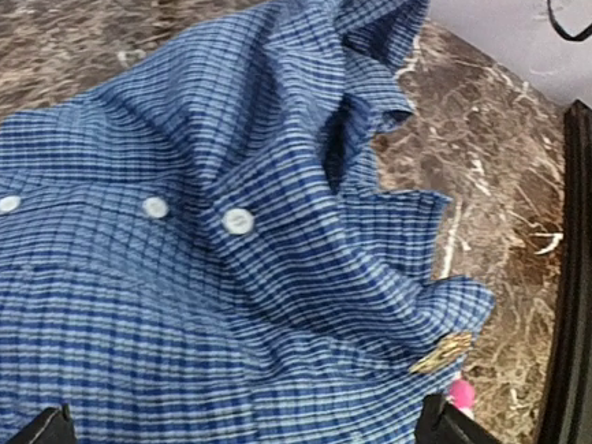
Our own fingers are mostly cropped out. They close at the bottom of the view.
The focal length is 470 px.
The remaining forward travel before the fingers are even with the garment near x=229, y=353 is 7.6 centimetres.
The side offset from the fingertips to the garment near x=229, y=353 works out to 0.2 centimetres to the left.
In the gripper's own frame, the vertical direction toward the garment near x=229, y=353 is down.
